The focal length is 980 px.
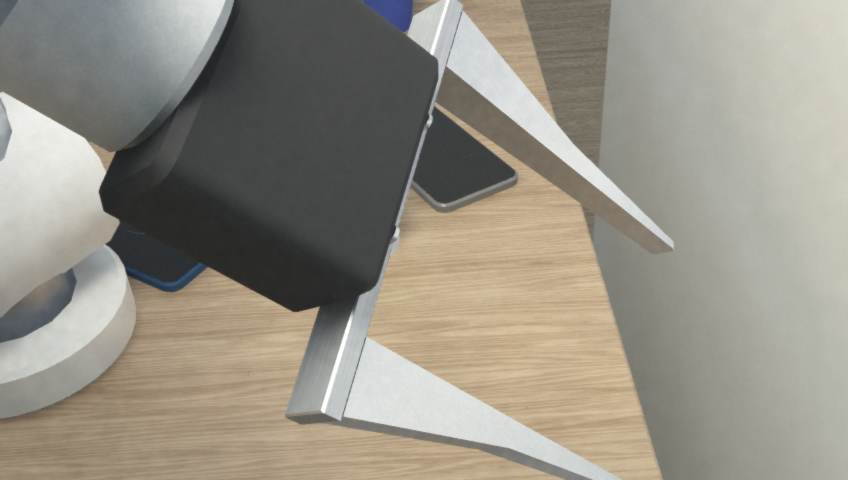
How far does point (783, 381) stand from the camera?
26.90 inches

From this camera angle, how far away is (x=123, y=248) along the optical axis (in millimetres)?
682

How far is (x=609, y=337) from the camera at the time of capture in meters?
0.603

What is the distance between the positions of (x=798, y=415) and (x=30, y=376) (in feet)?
1.597

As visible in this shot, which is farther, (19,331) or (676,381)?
(676,381)

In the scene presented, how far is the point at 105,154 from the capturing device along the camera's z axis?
2.604 ft

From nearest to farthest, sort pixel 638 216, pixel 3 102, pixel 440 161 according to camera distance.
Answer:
pixel 638 216
pixel 3 102
pixel 440 161

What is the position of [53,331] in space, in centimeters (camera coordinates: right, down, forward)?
(-21.8, 5.4, 57.9)

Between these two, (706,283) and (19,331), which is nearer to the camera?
(19,331)

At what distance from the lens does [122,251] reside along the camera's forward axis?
2.230 feet

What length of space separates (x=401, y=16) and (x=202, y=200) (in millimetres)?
744

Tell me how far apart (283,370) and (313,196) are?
1.266ft

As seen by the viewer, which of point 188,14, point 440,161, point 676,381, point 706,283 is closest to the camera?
point 188,14

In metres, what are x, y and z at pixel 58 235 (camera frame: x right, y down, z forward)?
(-0.206, -0.003, 0.554)

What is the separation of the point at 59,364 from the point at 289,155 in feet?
1.307

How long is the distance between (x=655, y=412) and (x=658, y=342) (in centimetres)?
8.7

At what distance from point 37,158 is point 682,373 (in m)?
0.638

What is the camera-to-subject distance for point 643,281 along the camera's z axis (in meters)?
1.084

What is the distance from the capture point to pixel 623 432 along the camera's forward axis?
1.787ft

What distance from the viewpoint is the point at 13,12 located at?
7.45 inches

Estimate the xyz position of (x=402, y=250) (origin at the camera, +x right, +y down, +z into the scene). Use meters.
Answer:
(-0.015, 0.007, 0.679)

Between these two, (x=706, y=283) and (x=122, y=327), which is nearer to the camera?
(x=122, y=327)

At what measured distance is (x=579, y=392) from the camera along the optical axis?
0.569 meters
